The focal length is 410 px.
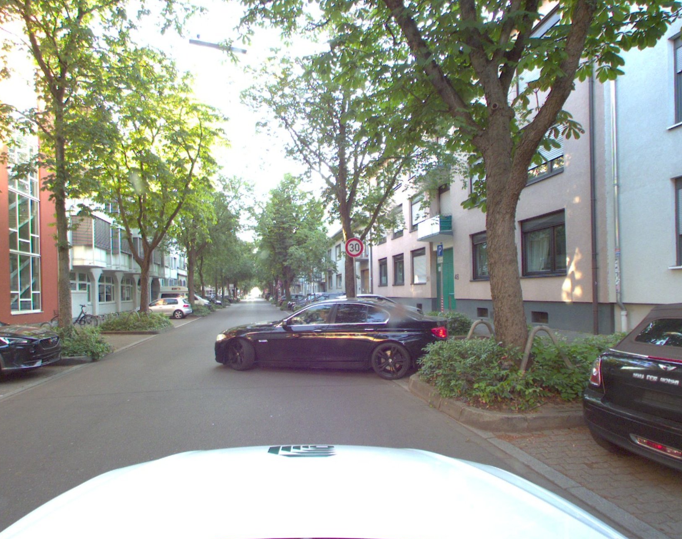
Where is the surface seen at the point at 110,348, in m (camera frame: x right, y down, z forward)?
(-6.58, 2.22, 10.73)

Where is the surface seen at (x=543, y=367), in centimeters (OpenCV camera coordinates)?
(285, 139, 609)

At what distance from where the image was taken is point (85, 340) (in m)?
9.86

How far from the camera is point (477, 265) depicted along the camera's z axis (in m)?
17.9

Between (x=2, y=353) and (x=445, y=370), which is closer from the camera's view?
(x=445, y=370)

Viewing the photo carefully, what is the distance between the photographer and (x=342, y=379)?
7.23 meters

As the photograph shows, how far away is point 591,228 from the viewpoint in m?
11.8

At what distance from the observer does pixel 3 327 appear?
7.62m

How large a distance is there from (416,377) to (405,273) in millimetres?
18971

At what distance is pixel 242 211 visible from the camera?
30.6m

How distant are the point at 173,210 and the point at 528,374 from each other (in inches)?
710

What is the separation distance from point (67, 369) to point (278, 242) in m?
32.3

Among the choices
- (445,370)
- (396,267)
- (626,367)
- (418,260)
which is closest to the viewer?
(626,367)

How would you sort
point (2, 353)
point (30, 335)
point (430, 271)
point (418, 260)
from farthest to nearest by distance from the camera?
point (418, 260)
point (430, 271)
point (30, 335)
point (2, 353)

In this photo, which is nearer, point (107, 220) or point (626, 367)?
point (626, 367)

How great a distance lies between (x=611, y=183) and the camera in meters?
11.2

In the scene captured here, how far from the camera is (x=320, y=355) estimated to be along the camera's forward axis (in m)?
7.58

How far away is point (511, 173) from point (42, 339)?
8.88m

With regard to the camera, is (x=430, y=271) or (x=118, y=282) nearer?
(x=430, y=271)

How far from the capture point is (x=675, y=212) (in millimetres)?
9764

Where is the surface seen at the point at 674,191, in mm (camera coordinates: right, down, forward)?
(7134, -1640, 9787)

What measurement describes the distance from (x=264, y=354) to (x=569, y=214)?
9.79 m

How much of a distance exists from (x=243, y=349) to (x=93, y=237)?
19457 millimetres
